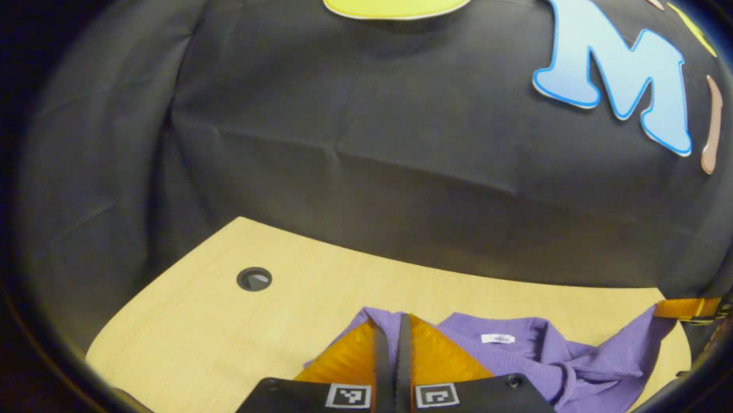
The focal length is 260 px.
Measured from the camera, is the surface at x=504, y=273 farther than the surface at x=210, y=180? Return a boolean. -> False
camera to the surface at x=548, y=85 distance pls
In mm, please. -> 280 mm
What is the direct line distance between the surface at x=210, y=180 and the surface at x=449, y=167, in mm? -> 618 mm
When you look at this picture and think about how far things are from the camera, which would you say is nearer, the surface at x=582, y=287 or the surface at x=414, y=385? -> The surface at x=414, y=385
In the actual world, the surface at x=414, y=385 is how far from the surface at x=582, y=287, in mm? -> 565 mm
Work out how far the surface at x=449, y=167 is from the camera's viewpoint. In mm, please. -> 381 mm
